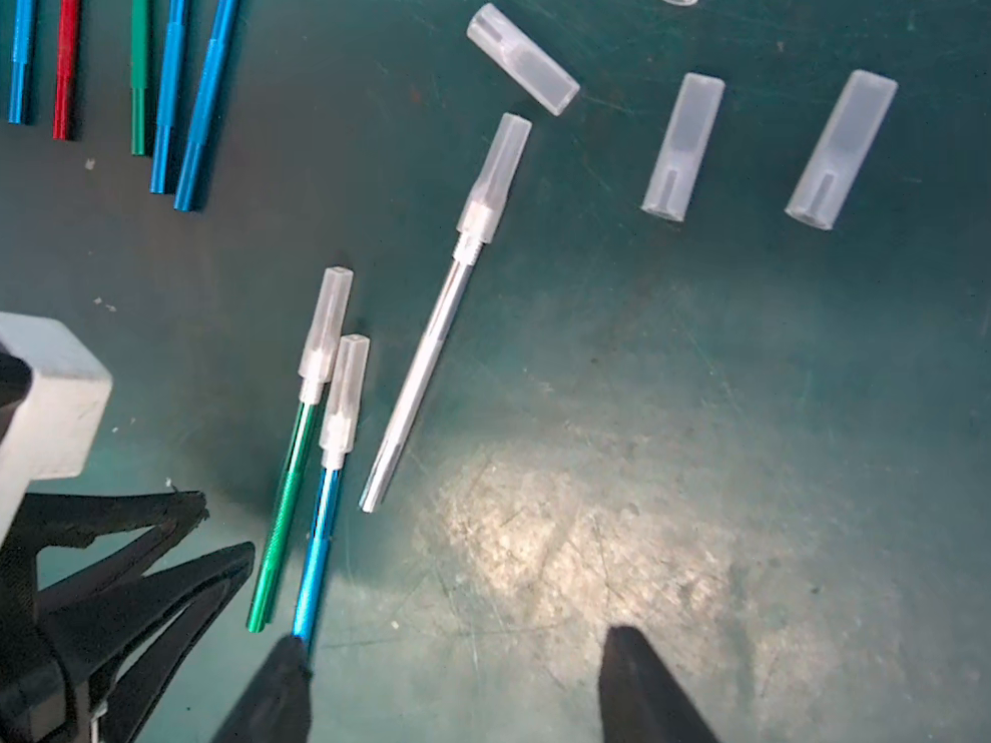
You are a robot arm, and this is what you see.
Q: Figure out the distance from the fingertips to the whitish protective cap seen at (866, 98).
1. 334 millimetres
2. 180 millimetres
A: 2
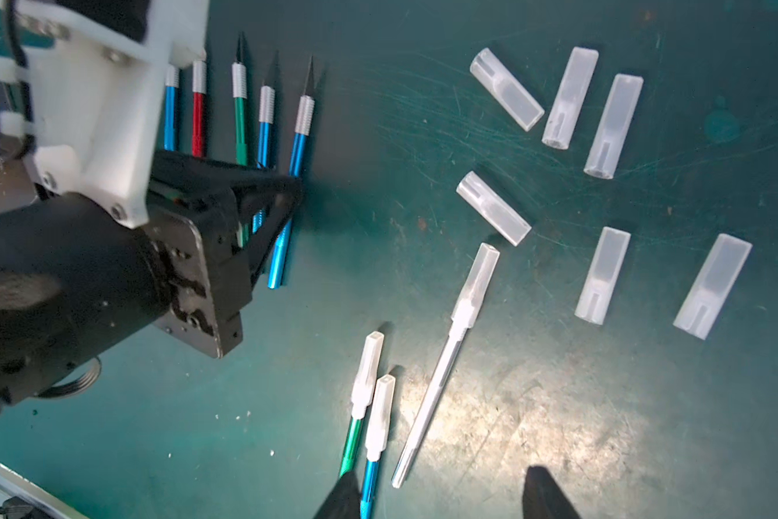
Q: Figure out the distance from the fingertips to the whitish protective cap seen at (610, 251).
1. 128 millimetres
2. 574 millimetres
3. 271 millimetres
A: 1
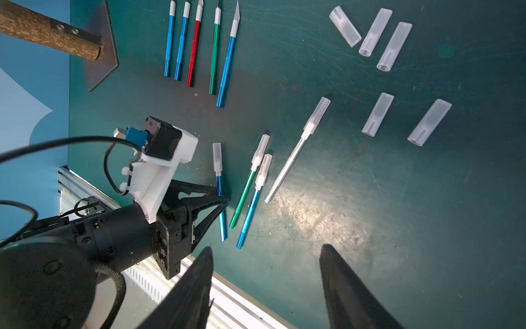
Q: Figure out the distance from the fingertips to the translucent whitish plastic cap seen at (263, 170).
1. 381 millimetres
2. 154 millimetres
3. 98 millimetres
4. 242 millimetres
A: 2
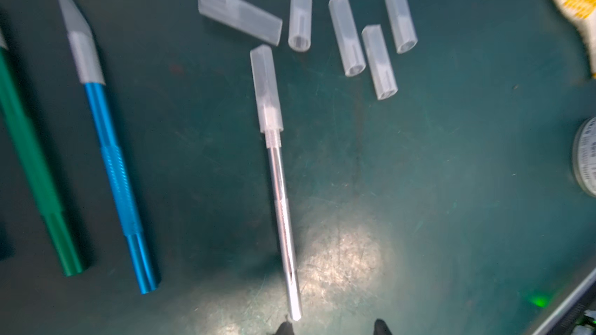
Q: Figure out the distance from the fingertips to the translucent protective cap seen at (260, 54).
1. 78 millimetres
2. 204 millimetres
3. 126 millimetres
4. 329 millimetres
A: 3
